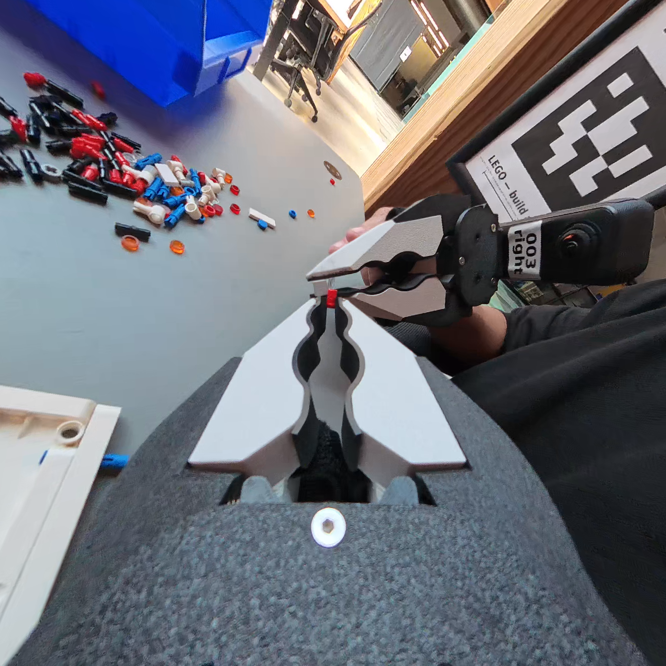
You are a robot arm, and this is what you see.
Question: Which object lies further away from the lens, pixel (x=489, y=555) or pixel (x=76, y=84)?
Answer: pixel (x=76, y=84)

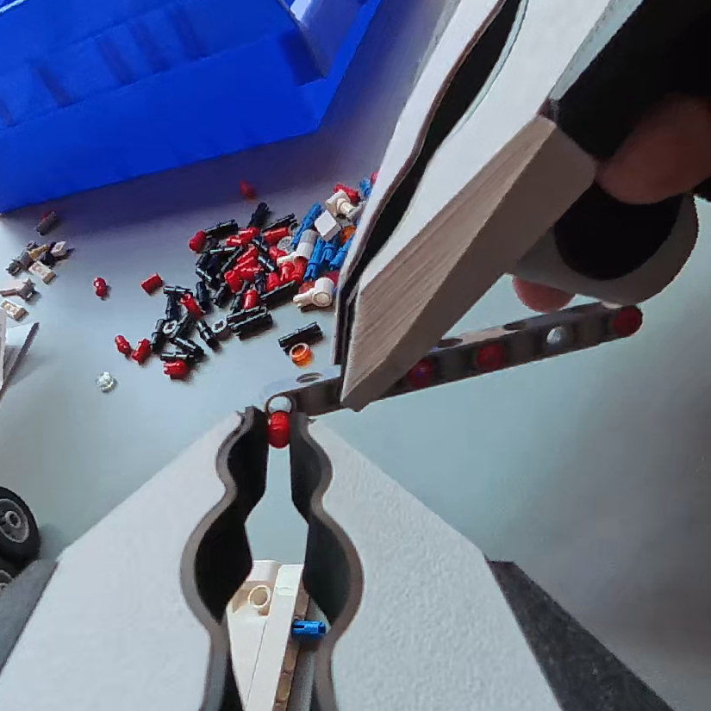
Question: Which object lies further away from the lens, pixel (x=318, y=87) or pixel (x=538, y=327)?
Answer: pixel (x=318, y=87)

